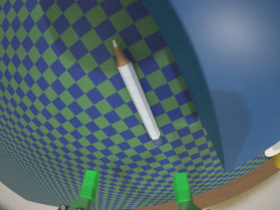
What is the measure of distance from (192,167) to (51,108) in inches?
7.14

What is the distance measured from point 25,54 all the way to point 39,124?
79mm

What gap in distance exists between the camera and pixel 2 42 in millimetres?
74

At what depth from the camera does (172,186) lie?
194 mm

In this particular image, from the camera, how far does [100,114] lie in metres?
0.116

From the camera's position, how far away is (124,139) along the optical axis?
0.132m

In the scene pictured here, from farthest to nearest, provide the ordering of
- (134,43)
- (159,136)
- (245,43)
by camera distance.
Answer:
1. (159,136)
2. (134,43)
3. (245,43)

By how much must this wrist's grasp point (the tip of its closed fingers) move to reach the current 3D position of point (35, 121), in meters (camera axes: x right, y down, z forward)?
(-0.113, -0.049, 0.006)

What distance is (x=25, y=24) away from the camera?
0.229 ft

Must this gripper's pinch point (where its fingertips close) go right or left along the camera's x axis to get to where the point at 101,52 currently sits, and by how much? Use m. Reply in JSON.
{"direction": "left", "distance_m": 0.022}

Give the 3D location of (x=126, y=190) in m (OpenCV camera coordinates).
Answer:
(-0.024, 0.144, 0.202)

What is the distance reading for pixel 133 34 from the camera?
8.1cm

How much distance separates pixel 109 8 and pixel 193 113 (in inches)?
4.14

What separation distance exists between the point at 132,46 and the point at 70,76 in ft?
0.175

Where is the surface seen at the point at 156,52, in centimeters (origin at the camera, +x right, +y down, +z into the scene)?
(1.1, -3.5, 8.8)

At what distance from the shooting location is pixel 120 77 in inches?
3.84

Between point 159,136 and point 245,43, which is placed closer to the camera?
point 245,43

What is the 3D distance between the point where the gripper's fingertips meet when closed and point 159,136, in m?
0.045

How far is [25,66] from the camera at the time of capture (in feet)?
0.293

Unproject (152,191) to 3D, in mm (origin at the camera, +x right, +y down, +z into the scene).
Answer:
(21, 151, 205)

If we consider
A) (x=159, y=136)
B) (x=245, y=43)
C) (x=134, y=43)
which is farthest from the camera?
(x=159, y=136)

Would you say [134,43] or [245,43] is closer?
[245,43]

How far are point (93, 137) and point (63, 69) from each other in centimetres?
7.2

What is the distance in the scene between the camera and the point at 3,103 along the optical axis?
0.111 metres

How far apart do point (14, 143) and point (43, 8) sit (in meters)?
0.207
